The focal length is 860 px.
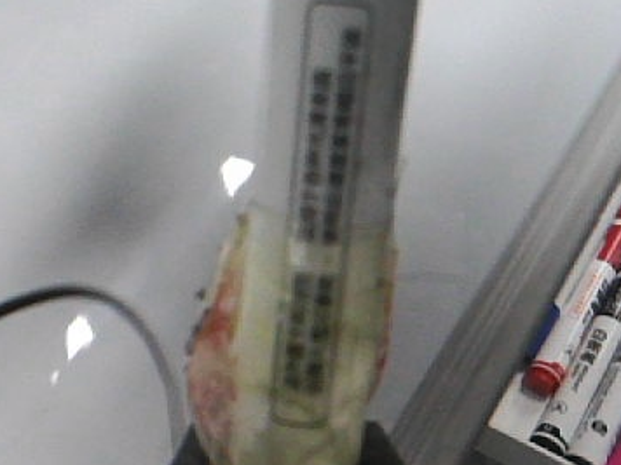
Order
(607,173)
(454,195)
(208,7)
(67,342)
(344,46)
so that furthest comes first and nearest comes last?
1. (607,173)
2. (454,195)
3. (208,7)
4. (67,342)
5. (344,46)

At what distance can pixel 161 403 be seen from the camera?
0.612 ft

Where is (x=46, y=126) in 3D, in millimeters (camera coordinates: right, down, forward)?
(-58, -23, 189)

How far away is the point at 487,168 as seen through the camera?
260mm

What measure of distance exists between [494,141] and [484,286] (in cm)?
4.8

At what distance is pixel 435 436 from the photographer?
0.217 m

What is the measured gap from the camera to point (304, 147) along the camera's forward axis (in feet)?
0.262

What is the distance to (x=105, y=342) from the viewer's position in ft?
0.602

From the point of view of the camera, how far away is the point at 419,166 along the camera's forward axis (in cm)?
24.6

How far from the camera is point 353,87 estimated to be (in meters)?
0.077

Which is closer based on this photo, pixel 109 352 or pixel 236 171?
pixel 109 352

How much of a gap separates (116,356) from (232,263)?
0.098 m

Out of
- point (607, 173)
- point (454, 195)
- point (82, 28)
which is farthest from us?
point (607, 173)

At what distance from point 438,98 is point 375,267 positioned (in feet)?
0.586

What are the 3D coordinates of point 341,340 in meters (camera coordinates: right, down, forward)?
(0.003, 0.011, 0.087)

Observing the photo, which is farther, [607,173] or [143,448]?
[607,173]

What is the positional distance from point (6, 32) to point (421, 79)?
0.120m

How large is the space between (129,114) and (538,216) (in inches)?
5.12

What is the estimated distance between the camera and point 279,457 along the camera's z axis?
8.8cm

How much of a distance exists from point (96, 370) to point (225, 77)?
82mm

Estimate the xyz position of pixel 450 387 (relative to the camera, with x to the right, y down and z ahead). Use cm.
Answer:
(3.7, 4.1, 22.6)

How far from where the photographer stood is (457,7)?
273 mm
